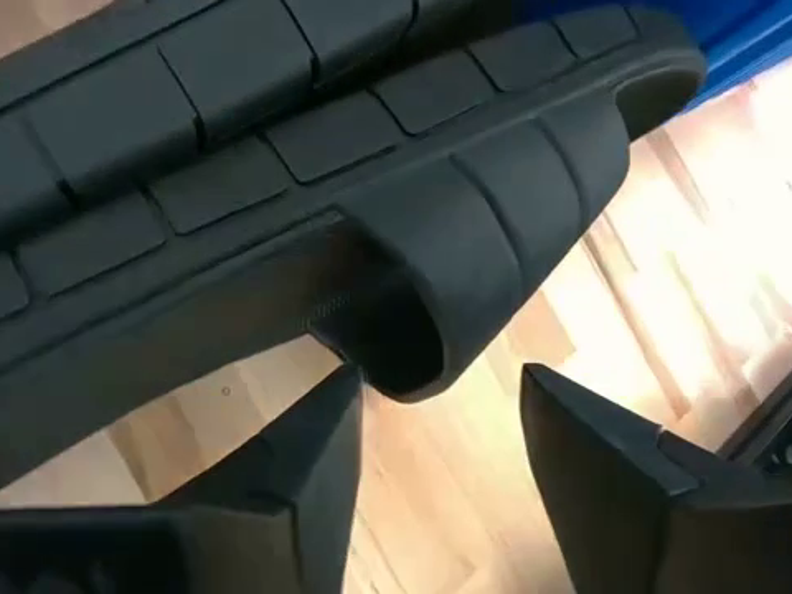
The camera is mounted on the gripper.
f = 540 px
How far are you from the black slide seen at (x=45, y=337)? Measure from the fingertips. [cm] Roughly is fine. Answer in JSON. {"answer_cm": 8}
